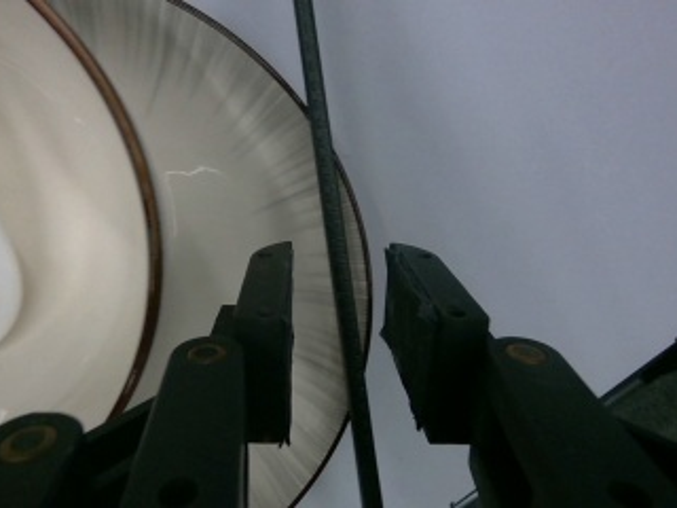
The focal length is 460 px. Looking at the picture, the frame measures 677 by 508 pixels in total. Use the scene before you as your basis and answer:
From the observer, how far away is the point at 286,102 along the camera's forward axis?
13.2 cm

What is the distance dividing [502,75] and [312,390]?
129 millimetres

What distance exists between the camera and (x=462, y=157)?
170 mm

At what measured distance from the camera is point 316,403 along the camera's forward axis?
15.1cm

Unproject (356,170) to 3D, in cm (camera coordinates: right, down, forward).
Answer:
(0.6, -2.9, 16.0)

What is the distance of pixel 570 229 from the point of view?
185mm

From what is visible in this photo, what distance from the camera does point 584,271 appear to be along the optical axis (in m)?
0.19

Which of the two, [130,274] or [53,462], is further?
[130,274]

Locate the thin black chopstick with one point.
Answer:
[333, 255]

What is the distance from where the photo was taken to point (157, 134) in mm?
134

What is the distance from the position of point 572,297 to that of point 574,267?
1.2 cm

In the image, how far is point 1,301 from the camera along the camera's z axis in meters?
0.12

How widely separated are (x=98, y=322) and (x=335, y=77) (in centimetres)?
10.8

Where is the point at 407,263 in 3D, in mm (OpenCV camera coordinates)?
(14, 2, 97)

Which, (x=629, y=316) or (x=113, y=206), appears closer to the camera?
(x=113, y=206)

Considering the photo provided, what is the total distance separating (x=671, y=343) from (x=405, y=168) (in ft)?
0.46

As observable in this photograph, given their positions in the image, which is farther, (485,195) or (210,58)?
(485,195)

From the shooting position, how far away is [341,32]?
15.3cm
